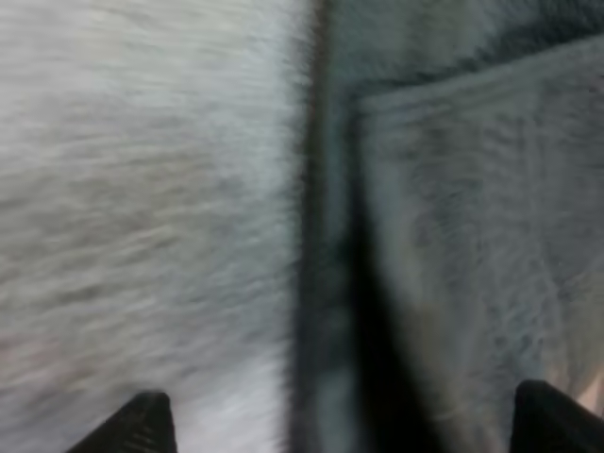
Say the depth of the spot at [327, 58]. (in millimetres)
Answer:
about 123 mm
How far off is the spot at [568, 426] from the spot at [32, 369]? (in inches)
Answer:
about 3.0 in
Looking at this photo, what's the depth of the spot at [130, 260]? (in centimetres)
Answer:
about 9.7 cm
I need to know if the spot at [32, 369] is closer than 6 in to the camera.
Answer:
yes
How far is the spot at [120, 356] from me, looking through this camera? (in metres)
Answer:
about 0.101 m
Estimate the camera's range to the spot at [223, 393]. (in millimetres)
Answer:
about 122 mm
